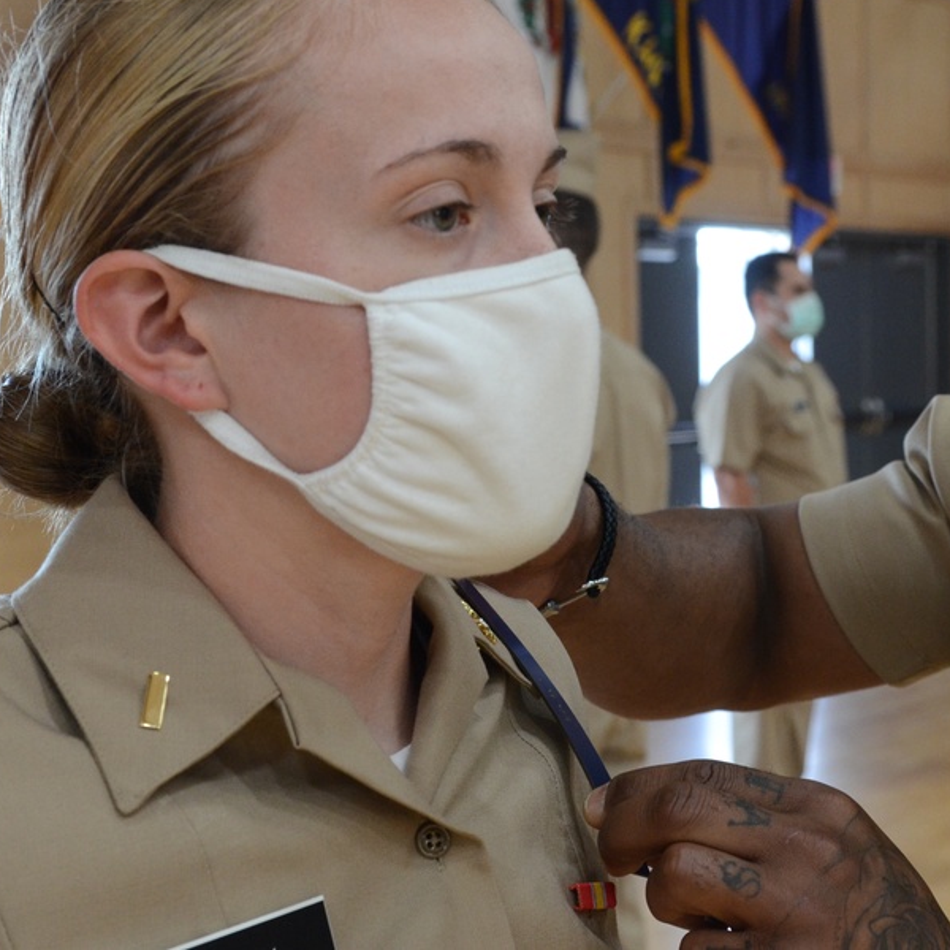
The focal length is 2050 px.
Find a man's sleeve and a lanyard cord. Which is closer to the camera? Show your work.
Man's sleeve: pixel (917, 543), depth ≈ 101.6 cm
Lanyard cord: pixel (539, 684), depth ≈ 82.0 cm
Depths: 82.0 < 101.6
Closer to the camera: lanyard cord
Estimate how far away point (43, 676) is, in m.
0.70
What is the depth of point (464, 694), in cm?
78.3
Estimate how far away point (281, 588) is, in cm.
74.7
